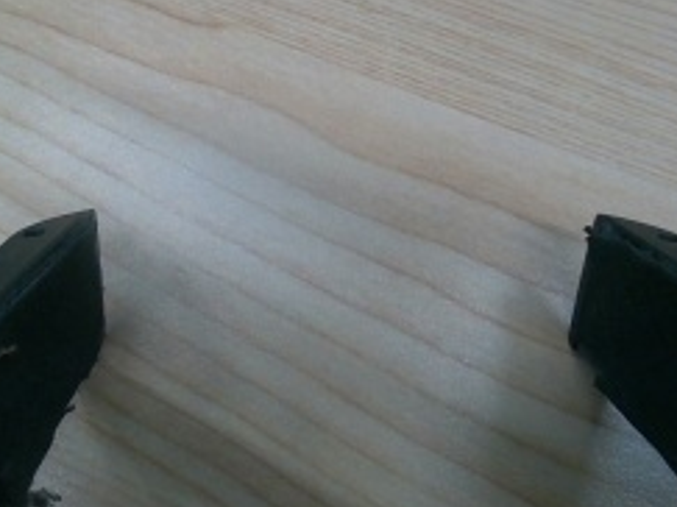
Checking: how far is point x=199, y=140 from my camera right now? About 0.121 m.
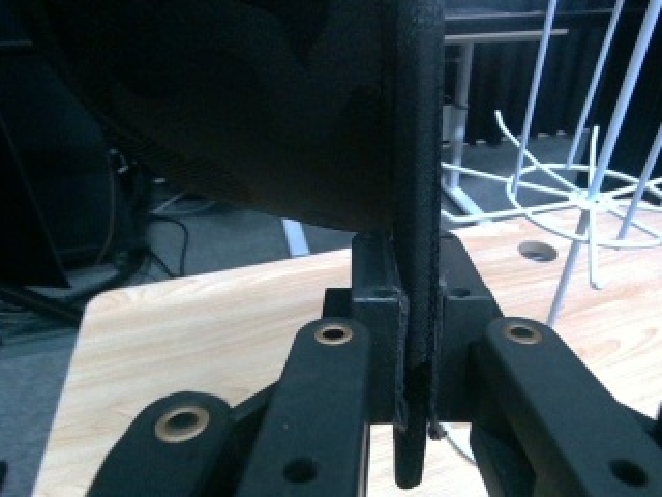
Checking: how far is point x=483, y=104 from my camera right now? About 2.255 m.
